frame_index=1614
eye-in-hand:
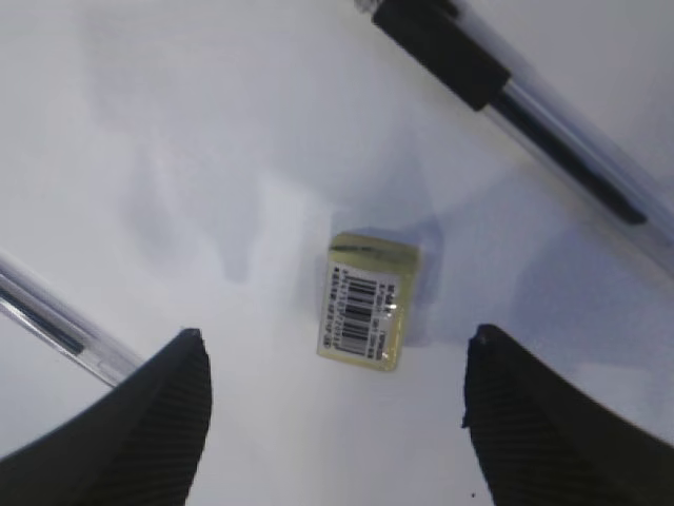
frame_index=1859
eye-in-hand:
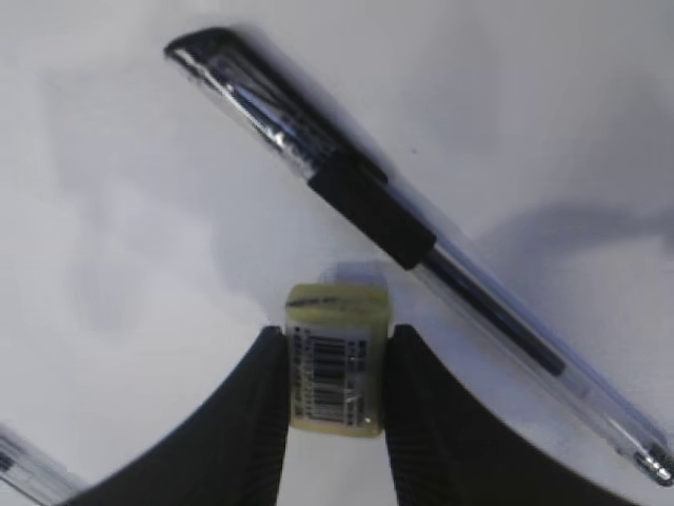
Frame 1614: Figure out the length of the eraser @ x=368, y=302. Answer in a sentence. I'd say 3.4 centimetres.
